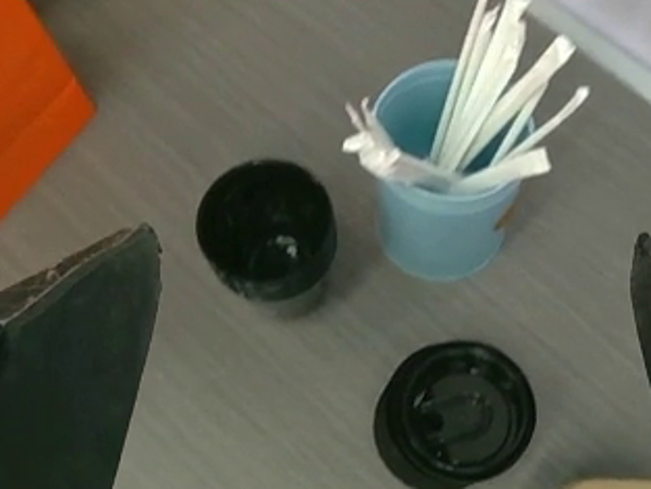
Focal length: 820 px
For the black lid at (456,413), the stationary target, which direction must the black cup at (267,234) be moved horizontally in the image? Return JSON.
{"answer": "right"}
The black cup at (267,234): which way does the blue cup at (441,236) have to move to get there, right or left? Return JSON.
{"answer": "left"}
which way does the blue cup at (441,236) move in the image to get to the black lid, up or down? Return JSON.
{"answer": "down"}
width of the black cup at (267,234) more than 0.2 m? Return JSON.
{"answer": false}
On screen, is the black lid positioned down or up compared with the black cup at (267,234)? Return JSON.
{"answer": "down"}
